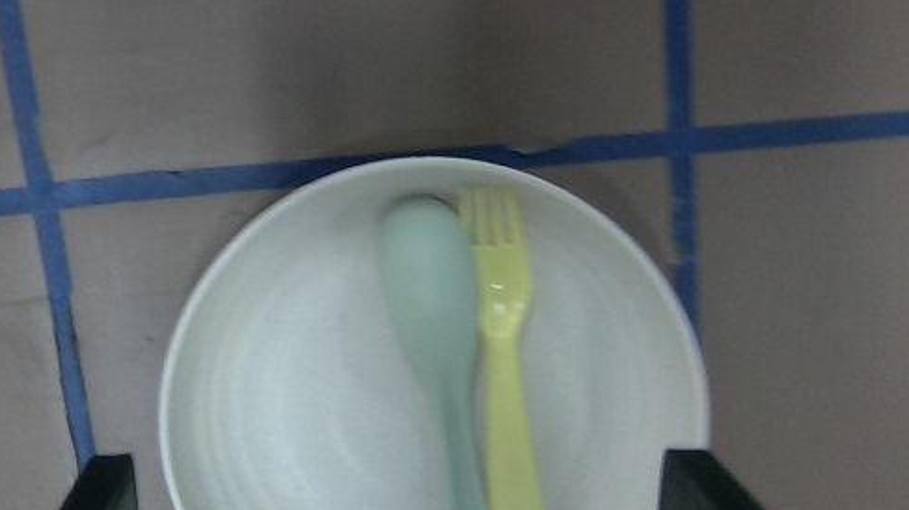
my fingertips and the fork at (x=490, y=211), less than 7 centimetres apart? nope
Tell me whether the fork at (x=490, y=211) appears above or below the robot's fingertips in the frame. above
